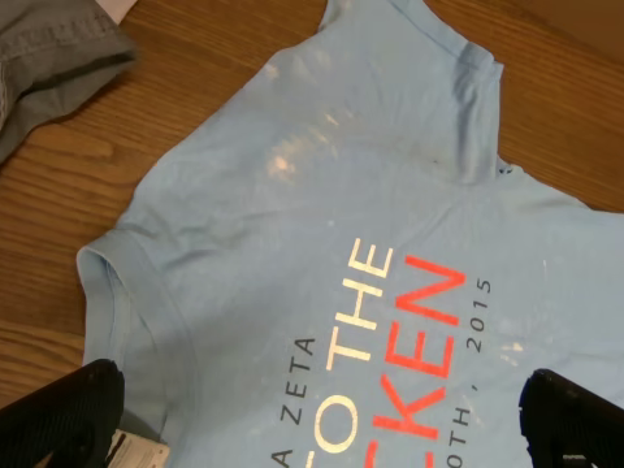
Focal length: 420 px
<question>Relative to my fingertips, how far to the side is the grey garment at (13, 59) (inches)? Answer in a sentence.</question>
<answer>The horizontal offset in the image from the tool tip to the grey garment at (13, 59) is 6.2 inches to the left.</answer>
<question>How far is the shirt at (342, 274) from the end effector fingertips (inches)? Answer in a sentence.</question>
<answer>Distance from the claw tips to the shirt at (342, 274) is estimated at 8.6 inches.</answer>
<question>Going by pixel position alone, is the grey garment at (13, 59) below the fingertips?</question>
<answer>No.</answer>
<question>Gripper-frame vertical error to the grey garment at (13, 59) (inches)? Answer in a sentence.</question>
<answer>To bring the jaws onto the grey garment at (13, 59) vertically in the wrist view, the gripper should travel 2.3 inches up.</answer>
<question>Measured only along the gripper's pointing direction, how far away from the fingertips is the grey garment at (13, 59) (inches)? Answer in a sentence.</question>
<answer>In the gripper's forward direction, the gap from the tips to the grey garment at (13, 59) measures 6.2 inches.</answer>
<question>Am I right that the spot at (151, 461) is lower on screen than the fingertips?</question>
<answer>Yes.</answer>
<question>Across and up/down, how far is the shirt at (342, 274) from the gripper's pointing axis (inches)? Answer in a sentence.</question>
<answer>It's 0.5 inches to the right and 3.6 inches down in the gripper's frame.</answer>
